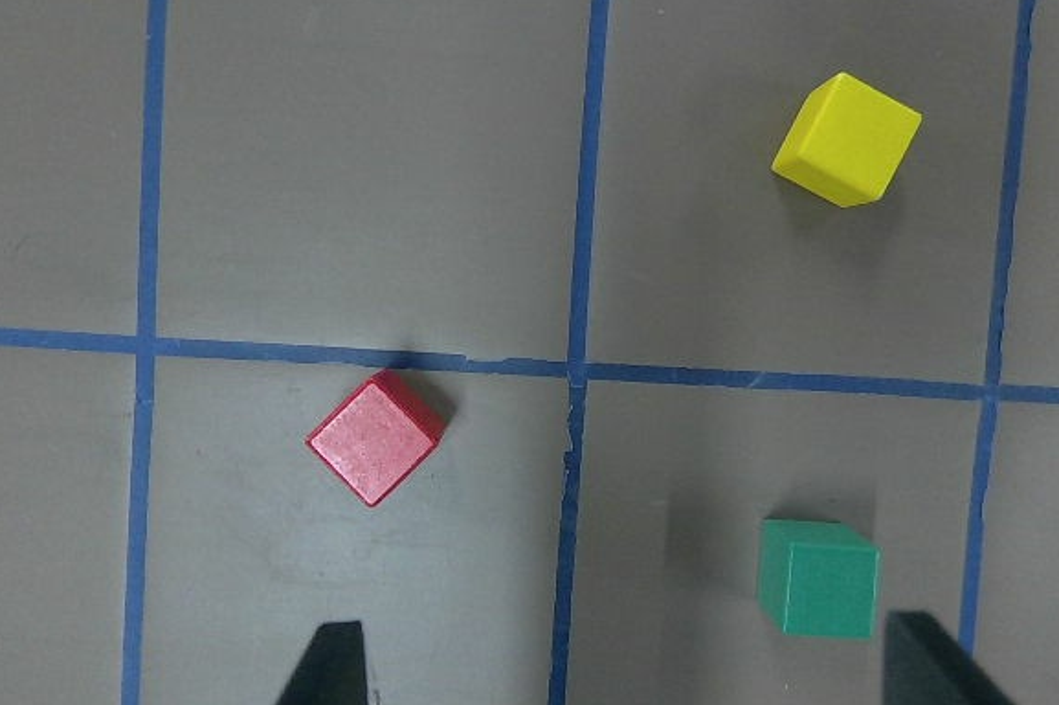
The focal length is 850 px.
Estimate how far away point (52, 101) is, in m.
0.461
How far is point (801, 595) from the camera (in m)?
0.446
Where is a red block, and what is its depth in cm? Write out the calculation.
Location: (379, 439)
Edge pixels: (344, 400), (414, 470)
Apparent size = sqrt((414 - 344)^2 + (470 - 400)^2) = 99 px
Actual size: about 5.0 cm
Distance = focal length * actual size / apparent size = 850 * 5.0 / 99 = 42.9 cm
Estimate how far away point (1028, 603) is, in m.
0.504
